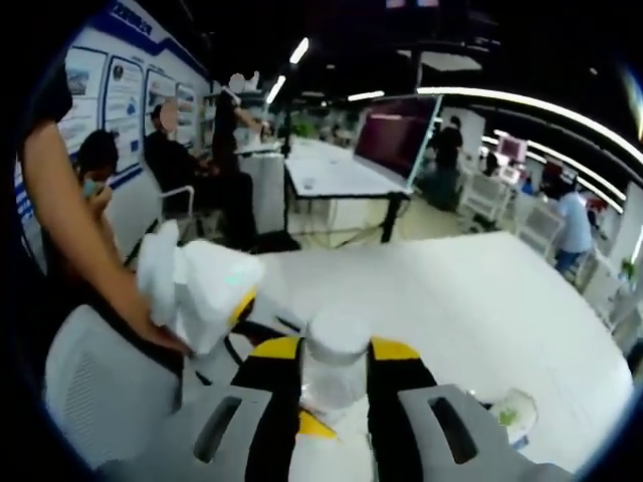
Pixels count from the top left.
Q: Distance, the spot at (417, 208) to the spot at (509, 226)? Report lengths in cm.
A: 180.8 cm
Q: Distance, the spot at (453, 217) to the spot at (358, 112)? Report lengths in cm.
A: 321.4 cm
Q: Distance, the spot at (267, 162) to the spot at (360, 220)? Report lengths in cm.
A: 111.8 cm
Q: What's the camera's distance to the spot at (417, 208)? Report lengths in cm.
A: 316.7 cm
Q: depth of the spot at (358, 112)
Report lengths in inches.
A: 168.8 in
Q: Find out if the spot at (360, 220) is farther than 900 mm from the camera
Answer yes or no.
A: yes
